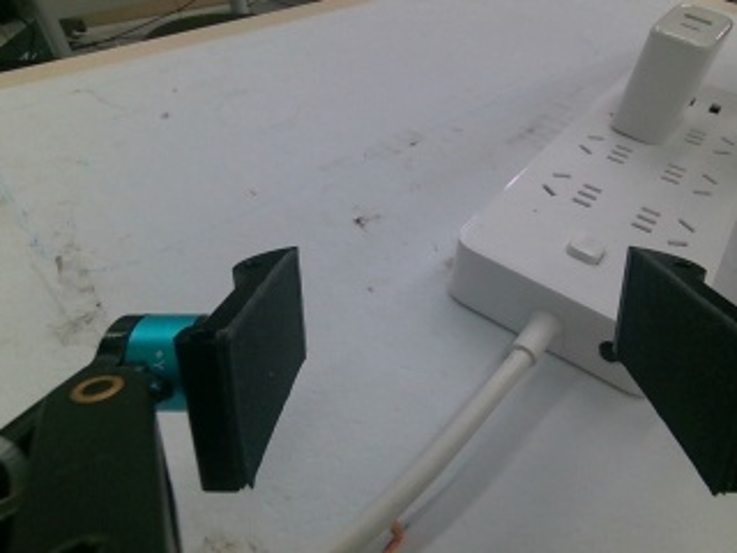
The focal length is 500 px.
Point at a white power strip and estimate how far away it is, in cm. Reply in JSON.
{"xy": [611, 192], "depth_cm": 21.3}
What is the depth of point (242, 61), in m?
0.36
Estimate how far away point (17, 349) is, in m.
0.18
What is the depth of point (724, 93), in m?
0.29
